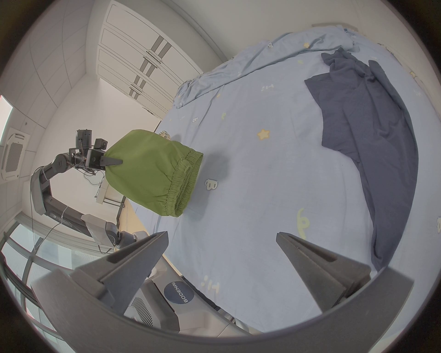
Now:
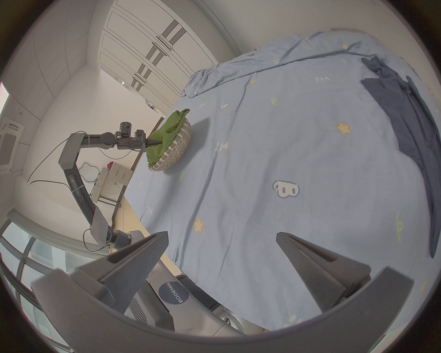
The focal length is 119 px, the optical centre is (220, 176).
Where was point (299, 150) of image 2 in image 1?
[225, 156]
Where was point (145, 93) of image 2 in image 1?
[143, 101]
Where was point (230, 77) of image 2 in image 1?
[205, 90]
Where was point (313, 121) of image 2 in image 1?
[242, 131]
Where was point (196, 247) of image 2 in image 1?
[163, 225]
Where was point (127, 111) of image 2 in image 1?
[126, 118]
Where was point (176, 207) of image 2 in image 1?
hidden
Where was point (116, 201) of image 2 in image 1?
[120, 202]
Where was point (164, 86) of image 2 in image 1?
[159, 95]
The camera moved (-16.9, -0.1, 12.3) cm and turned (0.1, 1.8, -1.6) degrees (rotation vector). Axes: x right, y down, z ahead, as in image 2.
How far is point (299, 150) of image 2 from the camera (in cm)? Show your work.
In image 1: (225, 156)
Lens distortion: too large to triangulate
Depth by eye ≈ 22.8 cm
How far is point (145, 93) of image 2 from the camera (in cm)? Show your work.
In image 1: (143, 101)
Lens distortion: too large to triangulate
Depth by eye ≈ 161.1 cm
